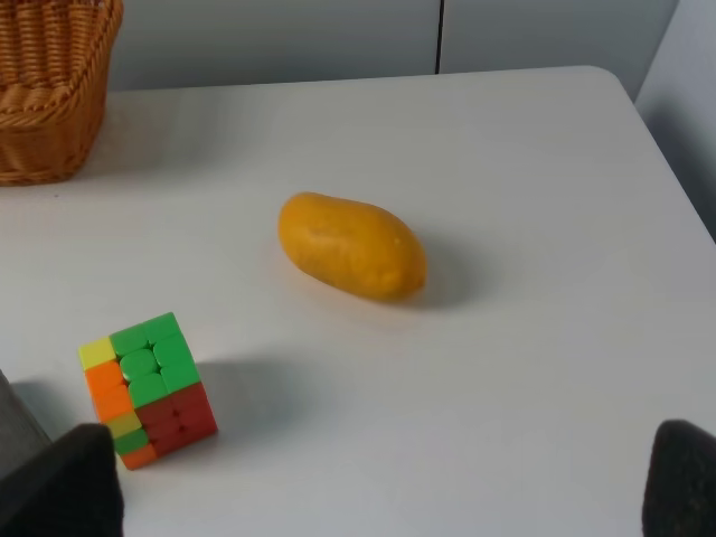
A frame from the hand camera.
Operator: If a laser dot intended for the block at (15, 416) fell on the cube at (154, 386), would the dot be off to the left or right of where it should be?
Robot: right
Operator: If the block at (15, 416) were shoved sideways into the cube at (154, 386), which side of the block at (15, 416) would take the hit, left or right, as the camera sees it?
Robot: right
